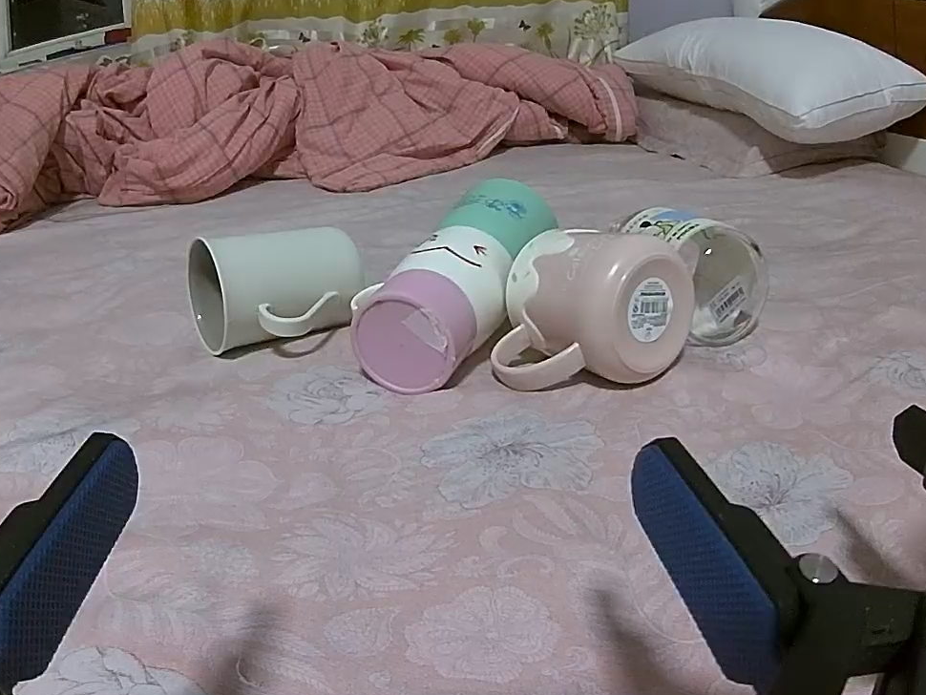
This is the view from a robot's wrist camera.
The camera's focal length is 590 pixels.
> Which direction should a lid resting on the tall tumbler be shifted in the image to cover the white mug at [274, 288] instead, left or right?
left
> Sweeping across the picture rightward, which of the tall tumbler or the white mug at [274, 288] gets touched last?
the tall tumbler
> Would the white pillow at [775, 81] appear on the left or right if this photo were shown mirrored?
left
